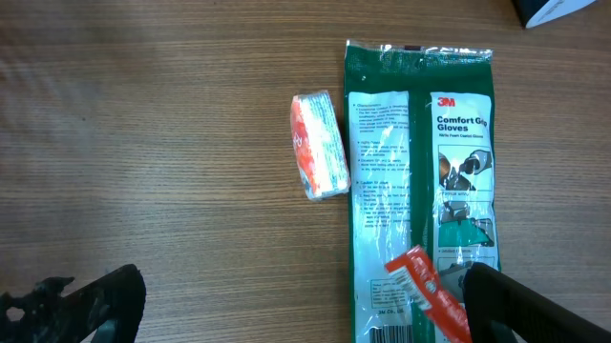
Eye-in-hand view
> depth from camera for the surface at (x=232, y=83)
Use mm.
262mm
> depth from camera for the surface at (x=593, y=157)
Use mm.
294mm
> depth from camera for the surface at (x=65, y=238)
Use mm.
236mm
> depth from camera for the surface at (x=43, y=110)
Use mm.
243mm
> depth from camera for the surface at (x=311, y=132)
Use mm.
212mm
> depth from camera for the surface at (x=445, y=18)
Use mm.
290mm
